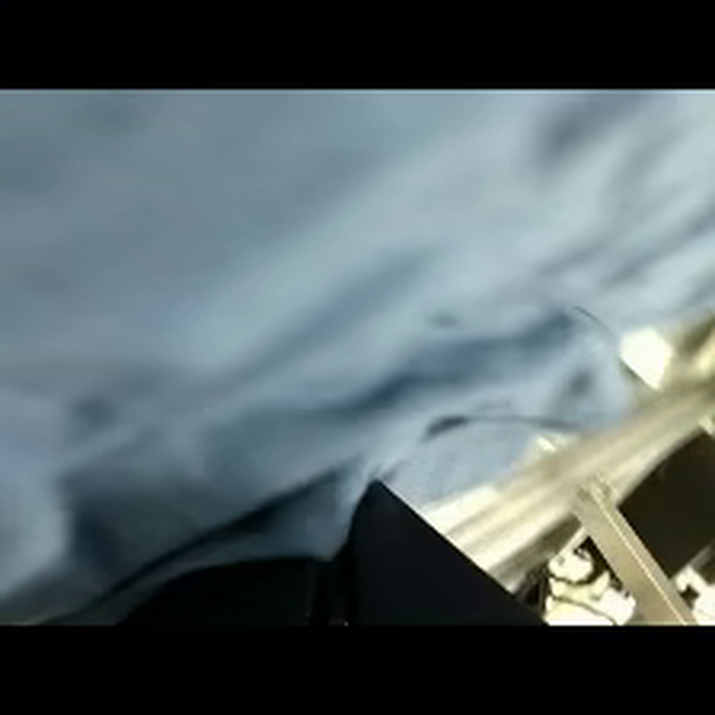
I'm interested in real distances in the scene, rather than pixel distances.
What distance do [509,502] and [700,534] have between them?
0.231 m

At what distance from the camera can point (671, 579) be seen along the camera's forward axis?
1.924 ft

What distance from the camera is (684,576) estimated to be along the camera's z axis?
0.588 meters

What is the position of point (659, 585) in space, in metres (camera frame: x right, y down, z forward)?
(0.181, 0.120, 0.425)

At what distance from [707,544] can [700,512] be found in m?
0.023

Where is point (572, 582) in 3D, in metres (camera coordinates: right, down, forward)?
(0.203, 0.180, 0.647)

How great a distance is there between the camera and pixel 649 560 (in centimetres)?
44.8

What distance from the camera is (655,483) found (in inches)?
23.18

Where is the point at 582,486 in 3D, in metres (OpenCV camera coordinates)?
(0.154, 0.072, 0.471)

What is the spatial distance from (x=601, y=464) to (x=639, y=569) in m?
0.087

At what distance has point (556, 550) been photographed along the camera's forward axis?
0.621 metres

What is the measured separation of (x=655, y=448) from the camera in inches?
21.96

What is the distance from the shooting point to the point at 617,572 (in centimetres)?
43.7

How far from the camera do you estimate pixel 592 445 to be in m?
0.498

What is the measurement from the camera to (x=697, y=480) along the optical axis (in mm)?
578

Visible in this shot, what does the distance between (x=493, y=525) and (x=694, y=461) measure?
25.5 cm

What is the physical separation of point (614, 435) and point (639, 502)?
0.105m
